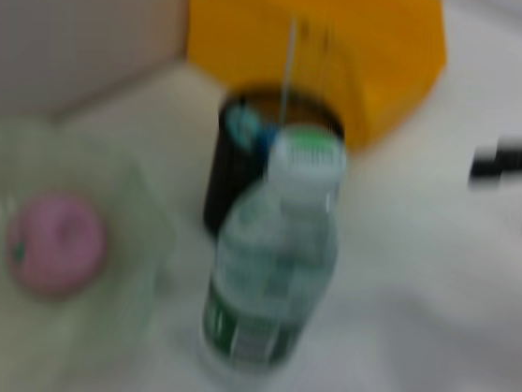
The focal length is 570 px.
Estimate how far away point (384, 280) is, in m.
0.42
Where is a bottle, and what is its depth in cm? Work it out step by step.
Pixel: (277, 238)
Endpoints: (219, 237), (335, 260)
Apparent span = sqrt((335 - 219)^2 + (260 - 237)^2) = 118 px
Physical span ≈ 5.6 cm
Depth = focal length * physical span / apparent span = 570 * 5.6 / 118 = 27.1 cm
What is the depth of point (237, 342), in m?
0.31
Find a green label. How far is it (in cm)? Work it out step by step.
Pixel: (252, 341)
Endpoints: (204, 313), (288, 354)
Apparent span = sqrt((288 - 204)^2 + (354 - 313)^2) = 93 px
Physical span ≈ 5.1 cm
Depth = focal length * physical span / apparent span = 570 * 5.1 / 93 = 31.3 cm
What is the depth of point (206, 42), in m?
0.54
